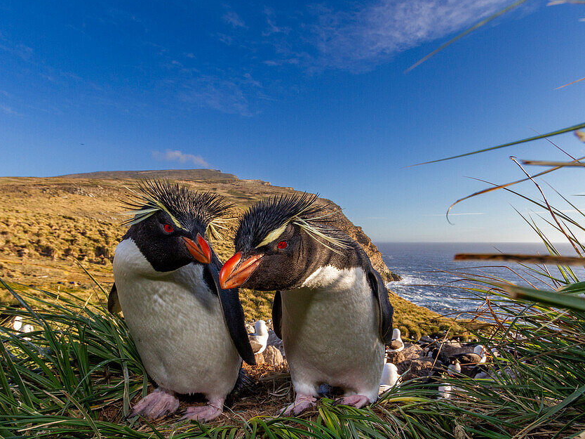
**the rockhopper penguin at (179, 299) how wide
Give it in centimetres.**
23.4 centimetres.

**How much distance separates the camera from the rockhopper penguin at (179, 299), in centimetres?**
70.3 centimetres.

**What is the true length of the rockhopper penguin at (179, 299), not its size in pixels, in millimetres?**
450 millimetres.

